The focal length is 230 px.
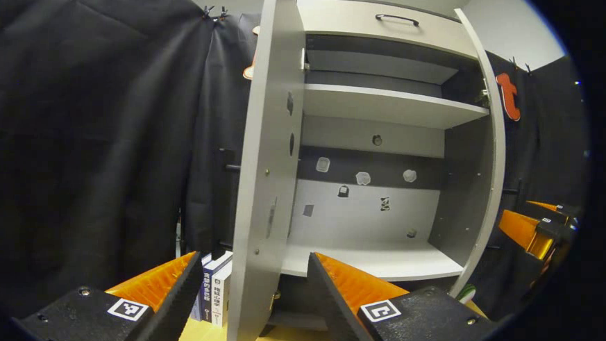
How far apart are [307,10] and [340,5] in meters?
0.09

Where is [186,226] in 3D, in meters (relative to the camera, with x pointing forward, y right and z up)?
(0.714, -0.419, -0.242)

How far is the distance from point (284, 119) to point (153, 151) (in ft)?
1.63

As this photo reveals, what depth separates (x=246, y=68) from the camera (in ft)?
2.47

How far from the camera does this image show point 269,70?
0.18 meters

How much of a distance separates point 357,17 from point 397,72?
26.4cm

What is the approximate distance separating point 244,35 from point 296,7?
605 millimetres

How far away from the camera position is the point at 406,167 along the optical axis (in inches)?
25.70

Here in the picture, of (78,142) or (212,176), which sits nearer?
(78,142)

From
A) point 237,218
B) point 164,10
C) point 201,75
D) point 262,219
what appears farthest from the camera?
point 201,75

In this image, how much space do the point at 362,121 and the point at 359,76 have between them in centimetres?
17.0

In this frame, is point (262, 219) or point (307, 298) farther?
point (307, 298)

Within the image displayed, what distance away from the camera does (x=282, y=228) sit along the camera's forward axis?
346mm

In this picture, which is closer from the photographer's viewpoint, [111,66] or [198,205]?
[111,66]

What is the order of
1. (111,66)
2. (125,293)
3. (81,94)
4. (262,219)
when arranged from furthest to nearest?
(111,66)
(81,94)
(262,219)
(125,293)

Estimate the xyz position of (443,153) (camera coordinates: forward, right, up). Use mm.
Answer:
(635, 477, 53)

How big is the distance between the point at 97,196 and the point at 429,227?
3.164ft

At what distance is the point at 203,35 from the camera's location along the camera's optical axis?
698 mm

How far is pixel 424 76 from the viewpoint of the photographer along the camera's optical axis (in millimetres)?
571

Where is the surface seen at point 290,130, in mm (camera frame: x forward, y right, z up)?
(303, -16, 63)

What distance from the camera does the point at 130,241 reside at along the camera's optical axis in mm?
447

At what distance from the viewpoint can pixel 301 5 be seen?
0.41 meters

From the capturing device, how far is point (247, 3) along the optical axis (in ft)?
2.57
